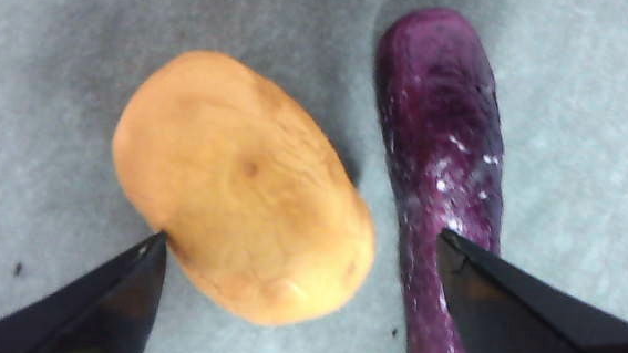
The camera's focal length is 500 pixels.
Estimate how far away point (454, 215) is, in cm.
17.6
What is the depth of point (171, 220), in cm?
14.0
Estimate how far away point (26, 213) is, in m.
0.167
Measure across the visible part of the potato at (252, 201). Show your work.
Real span ≈ 8.9 cm
Opposite edges: (155, 72), (333, 309)
Span in the image = √((333 − 155)² + (309 − 72)²) = 296 px
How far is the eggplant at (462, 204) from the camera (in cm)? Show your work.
Real span ≈ 3.7 cm
Opposite edges: (398, 213), (500, 200)
Span in the image = √((500 − 398)² + (213 − 200)²) = 103 px
Depth = focal length × real span / span in the image = 500 × 3.7 / 103 = 18.0 cm
